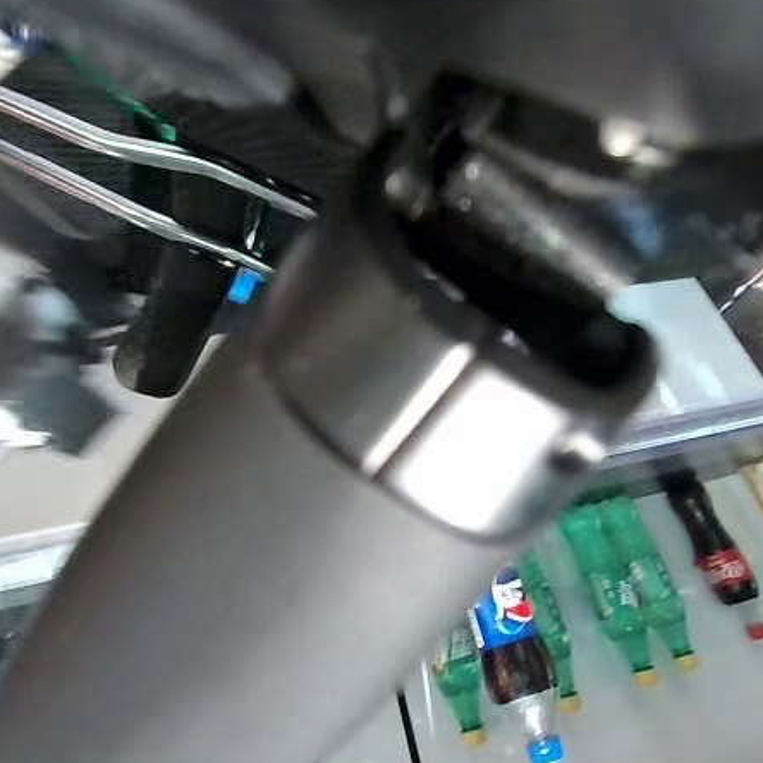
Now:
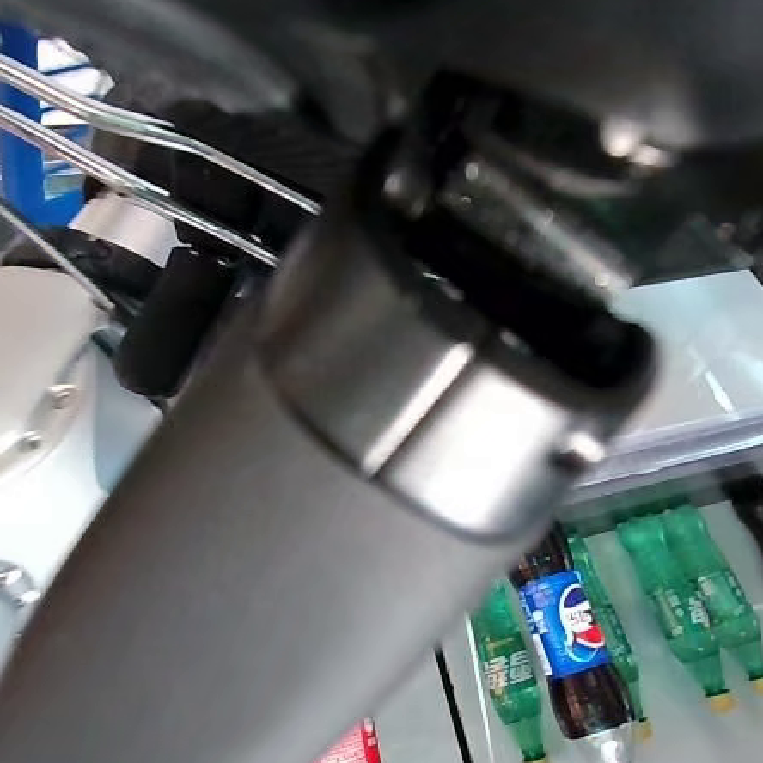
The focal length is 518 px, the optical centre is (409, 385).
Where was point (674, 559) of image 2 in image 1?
[609, 545]
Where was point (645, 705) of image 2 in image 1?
[576, 680]
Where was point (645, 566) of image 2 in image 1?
[582, 552]
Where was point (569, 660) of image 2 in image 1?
[499, 633]
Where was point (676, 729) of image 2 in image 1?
[604, 703]
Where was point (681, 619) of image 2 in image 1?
[612, 601]
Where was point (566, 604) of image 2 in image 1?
[498, 581]
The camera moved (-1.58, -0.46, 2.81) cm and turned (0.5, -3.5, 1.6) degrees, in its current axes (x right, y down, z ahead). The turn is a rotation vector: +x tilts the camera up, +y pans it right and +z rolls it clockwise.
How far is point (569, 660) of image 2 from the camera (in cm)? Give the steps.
Match in image 1: (499, 633)
Lens distortion: small
With the camera's turn undone = (499, 633) rotated by (-0.5, 3.5, -1.6) degrees = (540, 639)
Parallax in x = 540 - 569 = -29 px
Pixels from centre = 540 - 409 = 131 px
Depth = (focal length * move right - pixels from centre * move ahead) / parallax = (518 * (-1.58) - 131 * 2.81) / (-29) = (-818.44 - 368.11) / (-29) = -1186.55 / (-29) = 40.9 cm
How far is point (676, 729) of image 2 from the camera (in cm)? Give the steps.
Match in image 1: (604, 703)
Lens distortion: small
With the camera's turn undone = (604, 703) rotated by (-0.5, 3.5, -1.6) degrees = (651, 711)
Parallax in x = 651 - 676 = -25 px
Pixels from centre = 651 - 409 = 242 px
Depth = (focal length * move right - pixels from centre * move ahead) / parallax = (518 * (-1.58) - 242 * 2.81) / (-25) = (-818.44 - 680.02) / (-25) = -1498.46 / (-25) = 59.9 cm
